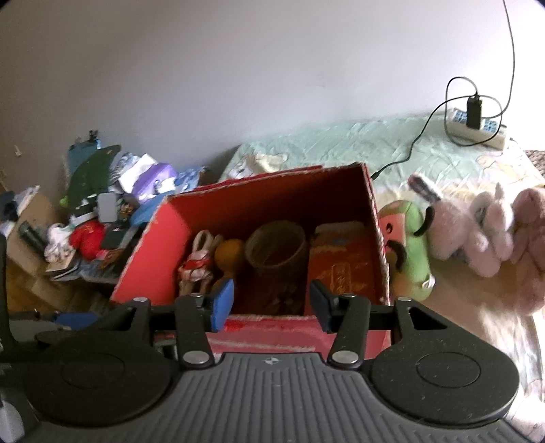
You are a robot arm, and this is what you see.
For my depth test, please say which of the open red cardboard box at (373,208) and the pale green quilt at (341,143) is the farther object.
The pale green quilt is deeper.
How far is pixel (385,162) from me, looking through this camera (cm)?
Depth: 48.0 centimeters.
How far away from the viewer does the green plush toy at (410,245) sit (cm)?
Roughly 25.4 centimeters.
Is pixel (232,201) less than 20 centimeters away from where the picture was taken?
No
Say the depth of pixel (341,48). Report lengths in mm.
Its depth is about 502 millimeters.
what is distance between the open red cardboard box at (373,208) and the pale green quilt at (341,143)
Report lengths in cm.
roughly 40.1 centimeters
